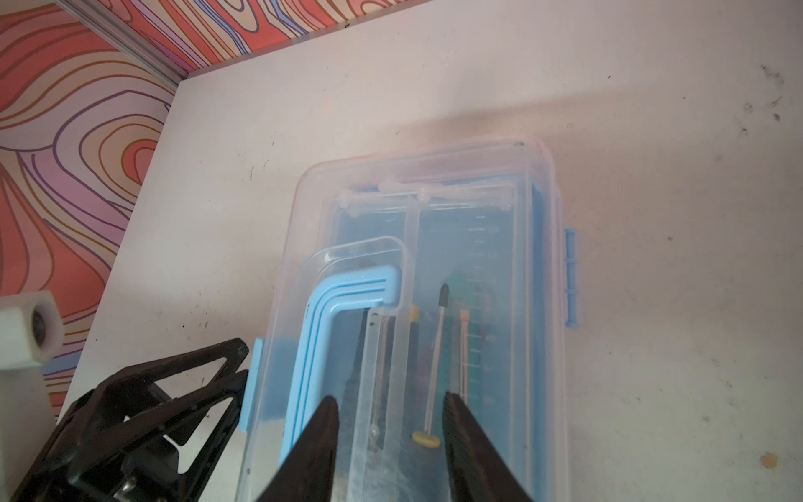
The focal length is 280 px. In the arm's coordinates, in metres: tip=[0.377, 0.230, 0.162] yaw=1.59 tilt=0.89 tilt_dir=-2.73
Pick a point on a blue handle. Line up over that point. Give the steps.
Blue handle: pixel (366, 288)
Where the gripper would land: (463, 377)
Gap right in the picture ≈ -0.019 m
Gap up in the picture ≈ 0.044 m
Picture right, in the arm's axes = (cos(yaw), sin(yaw)) = (cos(1.59), sin(1.59)) = (-0.019, 1.000)
Picture up, in the arm's axes = (-sin(yaw), cos(yaw)) = (-1.000, -0.019)
Move = gap right * picture right + gap up * picture up = -0.019 * (-0.019, 1.000) + 0.044 * (-1.000, -0.019) = (-0.044, -0.020) m
Target = tip + move = (0.377, 0.230) + (-0.044, -0.020) = (0.333, 0.210) m
Length of the move = sqrt((-0.044)^2 + (-0.020)^2) = 0.048 m
Already lined up (within 0.02 m)? 0.048 >= 0.02, so no
